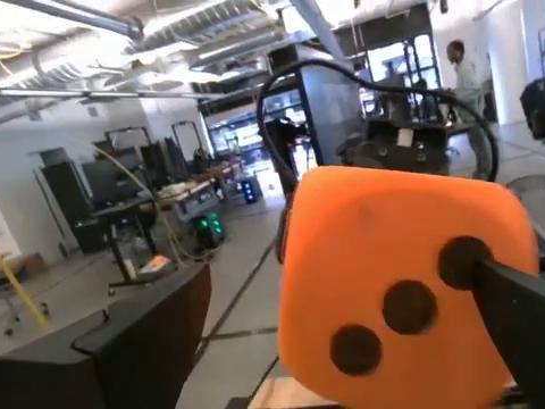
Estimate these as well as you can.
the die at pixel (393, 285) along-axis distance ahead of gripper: 0.009 meters
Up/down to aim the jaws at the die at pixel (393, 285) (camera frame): down
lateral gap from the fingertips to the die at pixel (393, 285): 0.019 meters to the right
